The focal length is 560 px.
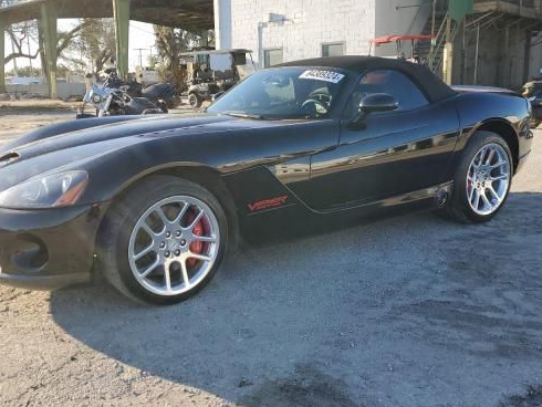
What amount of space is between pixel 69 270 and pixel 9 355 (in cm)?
45

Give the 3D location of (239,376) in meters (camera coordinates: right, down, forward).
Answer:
(-0.13, 0.71, 2.32)

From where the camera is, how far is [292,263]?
3611 mm

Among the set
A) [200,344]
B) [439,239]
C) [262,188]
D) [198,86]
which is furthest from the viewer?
[198,86]

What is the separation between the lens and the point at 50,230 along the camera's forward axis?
8.47ft

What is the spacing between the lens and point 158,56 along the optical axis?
40305 mm

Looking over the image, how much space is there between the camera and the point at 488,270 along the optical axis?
3516 mm

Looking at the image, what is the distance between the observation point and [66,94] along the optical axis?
33.3 metres

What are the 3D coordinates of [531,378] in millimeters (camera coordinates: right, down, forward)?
(1055, 711, 2316)

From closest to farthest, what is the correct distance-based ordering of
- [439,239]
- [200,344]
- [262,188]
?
[200,344] → [262,188] → [439,239]

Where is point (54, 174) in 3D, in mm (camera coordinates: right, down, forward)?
(-1073, -146, 2764)

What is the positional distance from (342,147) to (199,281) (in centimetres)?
121

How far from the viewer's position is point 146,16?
32.7 m

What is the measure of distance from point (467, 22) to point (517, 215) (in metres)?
17.6

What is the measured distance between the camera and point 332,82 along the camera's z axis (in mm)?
3802

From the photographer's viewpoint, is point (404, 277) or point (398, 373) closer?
point (398, 373)

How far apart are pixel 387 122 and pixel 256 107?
90 centimetres

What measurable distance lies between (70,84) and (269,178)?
109 feet

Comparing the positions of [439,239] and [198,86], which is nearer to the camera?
[439,239]

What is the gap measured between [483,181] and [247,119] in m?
2.08

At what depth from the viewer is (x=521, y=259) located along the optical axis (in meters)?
3.71

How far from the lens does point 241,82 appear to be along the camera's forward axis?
14.6 ft
